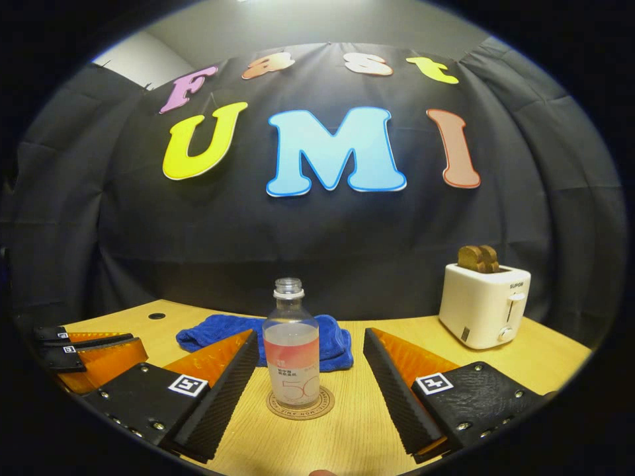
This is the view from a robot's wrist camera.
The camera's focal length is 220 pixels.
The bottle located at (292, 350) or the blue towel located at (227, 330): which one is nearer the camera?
Should be the bottle.
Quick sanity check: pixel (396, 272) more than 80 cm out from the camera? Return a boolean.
False
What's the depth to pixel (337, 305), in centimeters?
It's 51.1 cm away.
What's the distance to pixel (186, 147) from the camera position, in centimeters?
It's 57.1 cm away.
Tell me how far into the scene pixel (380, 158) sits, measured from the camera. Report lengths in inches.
The camera is 19.2 in from pixel (380, 158).
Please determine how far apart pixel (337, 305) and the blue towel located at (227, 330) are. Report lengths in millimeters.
approx 277 mm
